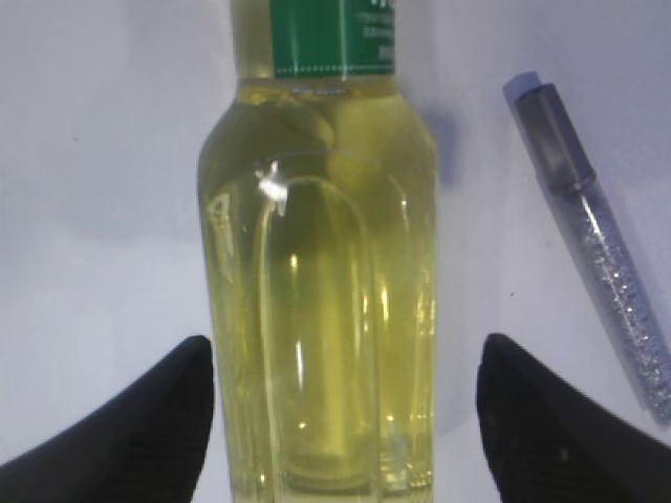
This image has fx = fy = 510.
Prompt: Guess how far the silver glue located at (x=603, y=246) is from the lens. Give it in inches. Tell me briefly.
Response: It's about 6.5 inches away.

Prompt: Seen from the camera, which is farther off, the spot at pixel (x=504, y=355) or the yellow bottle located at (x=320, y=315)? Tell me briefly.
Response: The yellow bottle located at (x=320, y=315), it's more distant.

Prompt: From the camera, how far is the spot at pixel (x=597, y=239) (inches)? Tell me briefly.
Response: Roughly 6.5 inches from the viewpoint.

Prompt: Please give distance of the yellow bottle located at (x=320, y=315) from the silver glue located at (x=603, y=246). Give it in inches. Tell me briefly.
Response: roughly 3.8 inches

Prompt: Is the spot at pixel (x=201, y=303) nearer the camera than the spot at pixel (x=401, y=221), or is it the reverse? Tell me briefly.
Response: Going with the spot at pixel (x=401, y=221).

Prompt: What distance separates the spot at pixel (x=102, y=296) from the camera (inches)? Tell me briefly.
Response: It's about 7.4 inches away.

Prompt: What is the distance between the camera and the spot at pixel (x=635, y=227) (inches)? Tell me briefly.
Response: The depth is 6.8 inches.

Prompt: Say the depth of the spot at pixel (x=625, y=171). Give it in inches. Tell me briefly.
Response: It's about 6.6 inches away.

